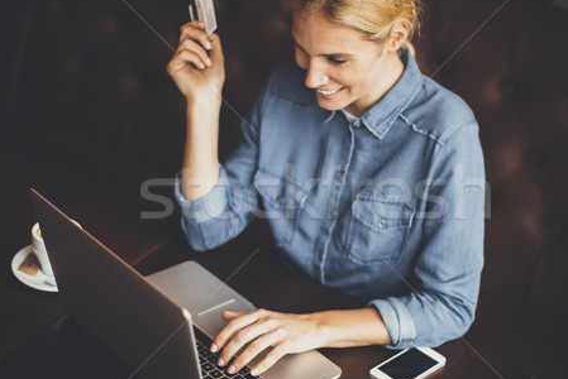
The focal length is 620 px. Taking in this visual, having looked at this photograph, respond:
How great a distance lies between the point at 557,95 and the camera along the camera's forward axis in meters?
1.14

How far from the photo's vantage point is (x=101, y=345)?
34.3 inches

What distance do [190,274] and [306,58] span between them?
1.35 ft

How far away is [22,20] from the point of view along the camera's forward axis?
6.02 feet

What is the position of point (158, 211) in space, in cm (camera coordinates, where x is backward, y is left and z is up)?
(-123, 25, -4)

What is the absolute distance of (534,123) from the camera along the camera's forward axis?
3.86 ft

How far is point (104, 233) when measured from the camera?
1.12 m

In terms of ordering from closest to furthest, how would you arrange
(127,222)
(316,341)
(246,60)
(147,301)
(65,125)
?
1. (147,301)
2. (316,341)
3. (127,222)
4. (246,60)
5. (65,125)

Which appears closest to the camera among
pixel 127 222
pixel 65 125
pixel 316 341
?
pixel 316 341

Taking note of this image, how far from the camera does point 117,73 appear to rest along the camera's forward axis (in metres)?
1.73

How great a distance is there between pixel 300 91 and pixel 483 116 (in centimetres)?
38

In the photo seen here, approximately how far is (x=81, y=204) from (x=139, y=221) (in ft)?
0.40

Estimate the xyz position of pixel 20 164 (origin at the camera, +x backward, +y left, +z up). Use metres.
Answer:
(-1.29, 0.54, 0.05)

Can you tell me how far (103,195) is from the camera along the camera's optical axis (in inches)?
48.2

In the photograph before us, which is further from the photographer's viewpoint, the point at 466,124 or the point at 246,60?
the point at 246,60

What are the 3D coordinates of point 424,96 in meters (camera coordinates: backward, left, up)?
(-1.09, -0.25, 0.17)

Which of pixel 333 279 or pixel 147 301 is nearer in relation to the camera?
pixel 147 301

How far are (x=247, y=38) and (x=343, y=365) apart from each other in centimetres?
88

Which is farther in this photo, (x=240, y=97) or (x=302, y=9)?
(x=240, y=97)

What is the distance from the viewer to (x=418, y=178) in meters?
1.06

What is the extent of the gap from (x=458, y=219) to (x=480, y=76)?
380 millimetres

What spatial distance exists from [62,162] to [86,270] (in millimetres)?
901

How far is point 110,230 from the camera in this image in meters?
1.13
